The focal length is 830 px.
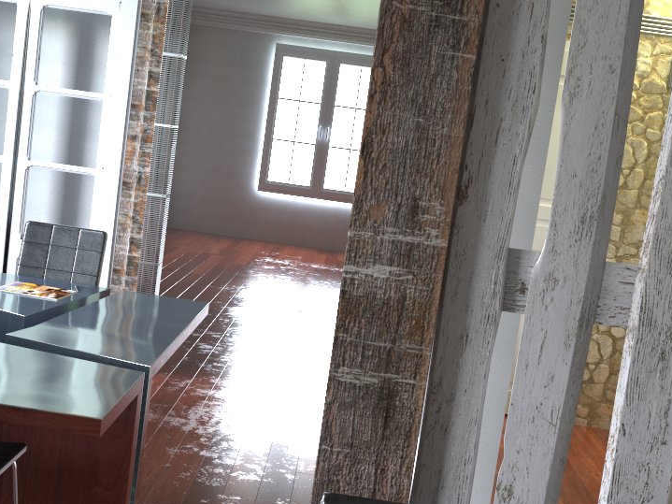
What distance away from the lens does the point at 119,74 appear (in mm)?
4627

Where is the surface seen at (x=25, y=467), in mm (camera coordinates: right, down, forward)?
(-1102, 763, 2943)

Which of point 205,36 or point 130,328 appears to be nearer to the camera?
point 130,328

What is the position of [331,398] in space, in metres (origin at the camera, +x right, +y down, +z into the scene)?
(-0.01, 0.27, 1.52)

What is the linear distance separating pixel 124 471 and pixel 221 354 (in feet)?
8.95

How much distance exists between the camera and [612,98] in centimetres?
148

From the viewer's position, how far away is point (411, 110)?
1.45 metres

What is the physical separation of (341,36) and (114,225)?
6844 mm

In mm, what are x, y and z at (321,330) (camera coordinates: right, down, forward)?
(-121, 630, 6676)

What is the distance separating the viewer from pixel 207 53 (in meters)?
11.1

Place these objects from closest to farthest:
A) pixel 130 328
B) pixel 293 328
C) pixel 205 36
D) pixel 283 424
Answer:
pixel 130 328
pixel 283 424
pixel 293 328
pixel 205 36

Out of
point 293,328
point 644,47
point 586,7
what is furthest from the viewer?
point 293,328

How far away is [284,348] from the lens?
19.6 ft

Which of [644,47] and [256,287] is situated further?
[256,287]

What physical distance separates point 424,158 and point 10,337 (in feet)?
7.17

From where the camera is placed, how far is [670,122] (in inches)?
58.5

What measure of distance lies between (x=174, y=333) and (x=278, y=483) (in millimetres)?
854

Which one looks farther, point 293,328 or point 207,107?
point 207,107

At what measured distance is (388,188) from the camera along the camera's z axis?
1.47m

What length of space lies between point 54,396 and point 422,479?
4.57ft

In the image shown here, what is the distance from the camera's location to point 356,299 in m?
1.49

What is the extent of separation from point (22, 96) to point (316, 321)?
3188mm

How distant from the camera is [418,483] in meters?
1.58
